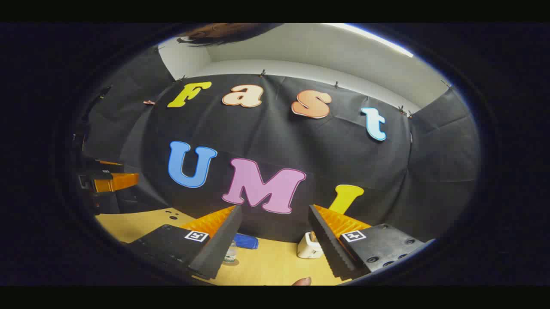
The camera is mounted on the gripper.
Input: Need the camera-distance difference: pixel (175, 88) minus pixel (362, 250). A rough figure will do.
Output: From the viewpoint, pixel (175, 88) is farther than pixel (362, 250) by approximately 63 cm.
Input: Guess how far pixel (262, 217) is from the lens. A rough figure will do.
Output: In camera coordinates, pixel (262, 217) has a depth of 75 cm.
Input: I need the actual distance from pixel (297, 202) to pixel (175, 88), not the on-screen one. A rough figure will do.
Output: The actual distance between pixel (297, 202) and pixel (175, 88) is close to 120 cm.
